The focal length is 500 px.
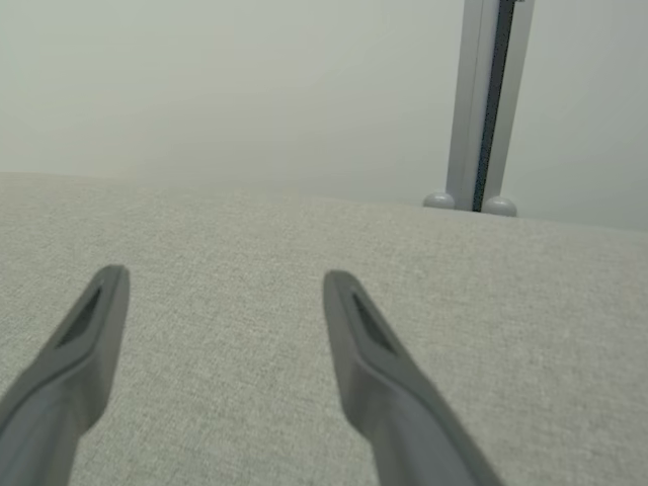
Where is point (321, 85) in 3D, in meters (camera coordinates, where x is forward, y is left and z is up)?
(0.647, 0.005, 0.202)

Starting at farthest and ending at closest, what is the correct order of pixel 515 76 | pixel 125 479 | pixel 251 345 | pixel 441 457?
pixel 515 76, pixel 251 345, pixel 125 479, pixel 441 457

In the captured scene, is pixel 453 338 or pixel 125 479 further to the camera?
pixel 453 338

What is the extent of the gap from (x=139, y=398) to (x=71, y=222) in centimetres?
22.4

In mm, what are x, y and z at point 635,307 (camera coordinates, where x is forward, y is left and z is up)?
(277, -155, -33)

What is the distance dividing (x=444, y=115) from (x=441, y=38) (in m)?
0.087

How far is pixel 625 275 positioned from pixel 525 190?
353mm

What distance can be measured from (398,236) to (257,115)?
41.4 cm

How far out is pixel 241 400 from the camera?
214 millimetres

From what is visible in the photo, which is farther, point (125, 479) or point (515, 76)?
point (515, 76)

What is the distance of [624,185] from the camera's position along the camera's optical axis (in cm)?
60.5

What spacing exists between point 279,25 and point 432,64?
19.2 cm

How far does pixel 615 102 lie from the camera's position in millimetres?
568

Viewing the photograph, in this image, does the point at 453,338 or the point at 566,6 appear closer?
the point at 453,338

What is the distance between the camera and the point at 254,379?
22.4 cm

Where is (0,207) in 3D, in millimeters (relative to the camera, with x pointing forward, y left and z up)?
(418, 302, 35)

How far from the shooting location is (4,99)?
84.0 cm

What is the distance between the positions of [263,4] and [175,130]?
0.782 ft

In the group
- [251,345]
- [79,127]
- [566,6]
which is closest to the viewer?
[251,345]

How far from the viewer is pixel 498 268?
309 millimetres

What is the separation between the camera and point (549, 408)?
0.705 feet

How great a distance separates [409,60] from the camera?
60.3cm

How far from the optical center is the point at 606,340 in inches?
9.90
